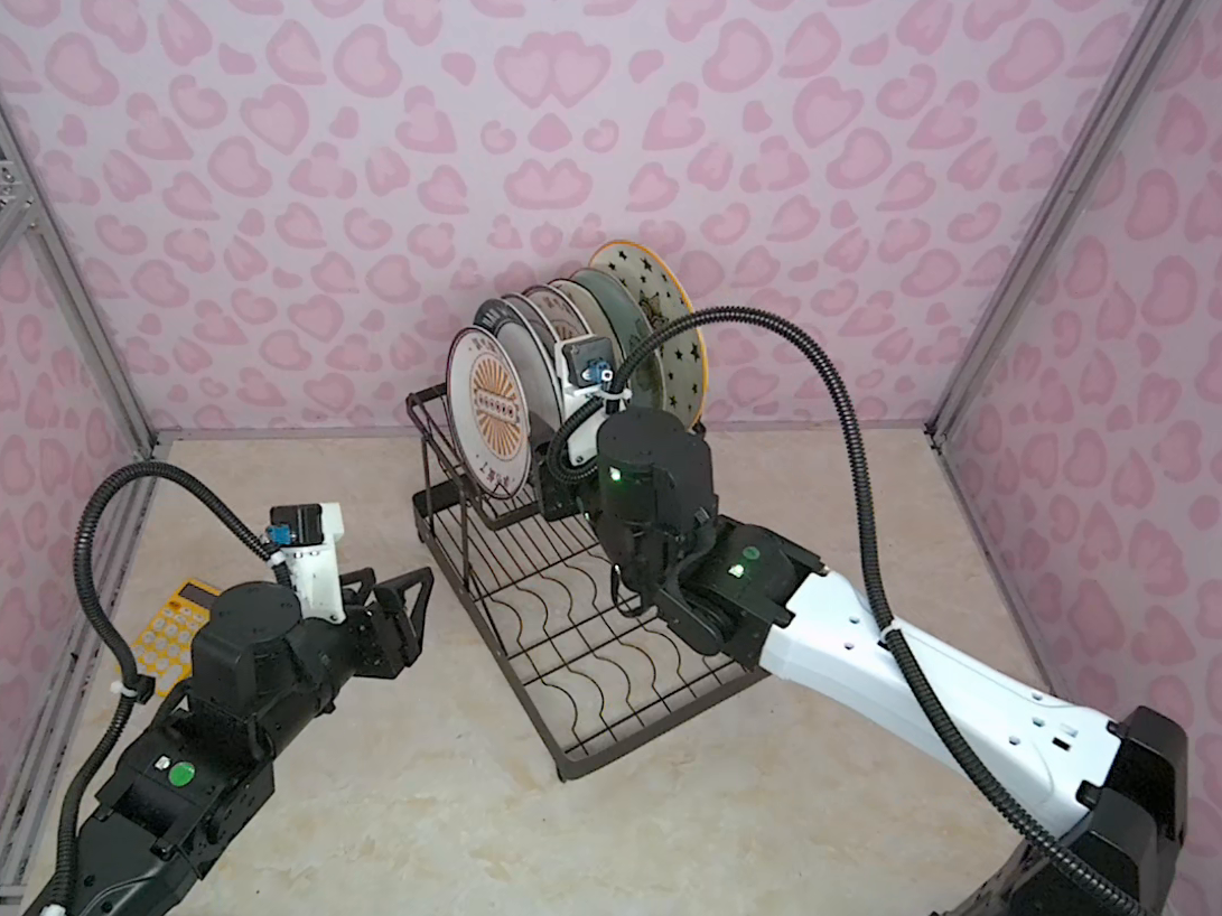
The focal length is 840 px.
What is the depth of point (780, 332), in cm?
52.9
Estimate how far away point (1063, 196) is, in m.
0.961
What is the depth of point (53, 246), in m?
0.999
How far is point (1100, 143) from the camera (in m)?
0.906
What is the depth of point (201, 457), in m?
1.215
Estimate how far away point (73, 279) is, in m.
1.039
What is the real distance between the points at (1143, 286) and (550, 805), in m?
0.839
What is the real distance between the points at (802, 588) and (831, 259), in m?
0.684
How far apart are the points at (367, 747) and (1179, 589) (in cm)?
85.9
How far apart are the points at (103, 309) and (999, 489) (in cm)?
123.1
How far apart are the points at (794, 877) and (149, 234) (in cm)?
102.1
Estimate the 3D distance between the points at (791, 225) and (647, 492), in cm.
65.1
